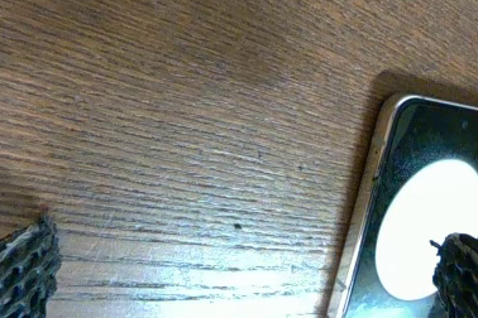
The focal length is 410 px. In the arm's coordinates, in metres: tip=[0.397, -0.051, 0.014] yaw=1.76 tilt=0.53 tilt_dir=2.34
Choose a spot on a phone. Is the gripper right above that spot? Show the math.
Phone: pixel (445, 143)
Going straight down, the gripper lands at: (211, 208)
Error right in the image: about 0.086 m
Error up in the image: about 0.013 m
Image right, in the arm's axes = (cos(yaw), sin(yaw)) = (cos(1.76), sin(1.76)) = (-0.188, 0.982)
Image up, in the arm's axes = (-sin(yaw), cos(yaw)) = (-0.982, -0.188)
Move = error right * image right + error up * image up = 0.086 * (-0.188, 0.982) + 0.013 * (-0.982, -0.188) = (-0.029, 0.082) m
New position = tip + move = (0.397, -0.051) + (-0.029, 0.082) = (0.368, 0.031) m
Distance to move = sqrt((-0.029)^2 + 0.082^2) = 0.087 m
Lined up (within 0.02 m)? 0.087 >= 0.02, so no
